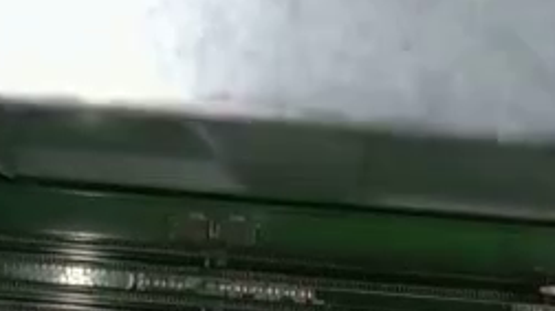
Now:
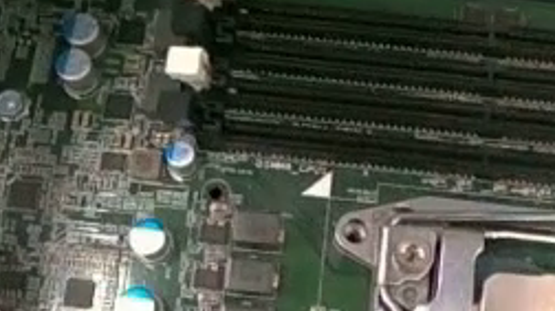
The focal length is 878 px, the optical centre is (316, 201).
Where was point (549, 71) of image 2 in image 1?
[274, 300]
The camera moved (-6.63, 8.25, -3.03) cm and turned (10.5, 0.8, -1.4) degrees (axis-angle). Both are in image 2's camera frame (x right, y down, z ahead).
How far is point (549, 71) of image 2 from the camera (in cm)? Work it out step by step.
In image 1: (274, 300)
Lens distortion: small
Corrected for the turn = (274, 300) rotated by (-10.5, -0.8, 1.4) degrees = (255, 467)
Parallax in y = 467 - 71 = 396 px
Pixels from centre = 467 - 201 = 266 px
Depth = (focal length × move down - pixels from centre × move ahead) / parallax = (878 × 8.25 - 266 × (-3.03)) / 396 = (7243.5 - (-805.98)) / 396 = 8049.48 / 396 = 20.3 cm
